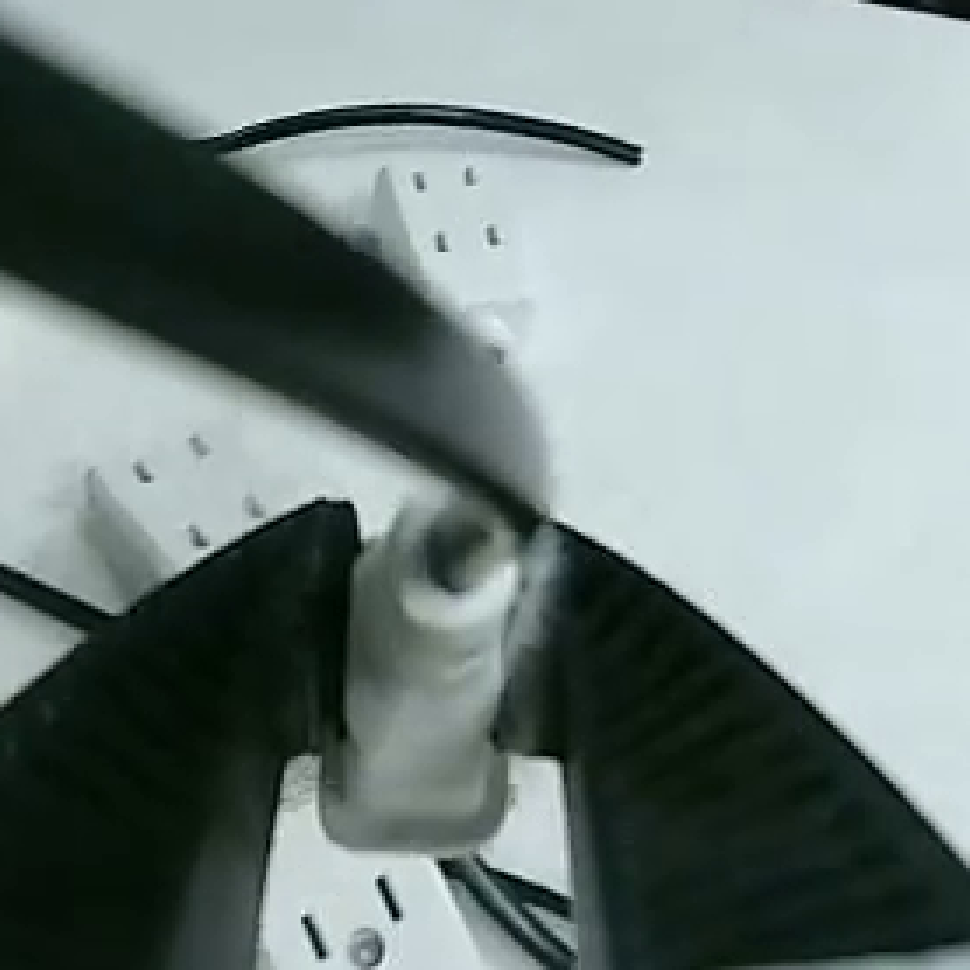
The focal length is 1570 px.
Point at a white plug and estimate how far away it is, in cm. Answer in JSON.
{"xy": [421, 681], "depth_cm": 12.2}
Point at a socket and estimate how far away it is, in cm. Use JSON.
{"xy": [362, 943], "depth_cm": 23.4}
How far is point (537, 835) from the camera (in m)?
0.270
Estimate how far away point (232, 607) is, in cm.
11.9
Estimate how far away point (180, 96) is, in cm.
41.8
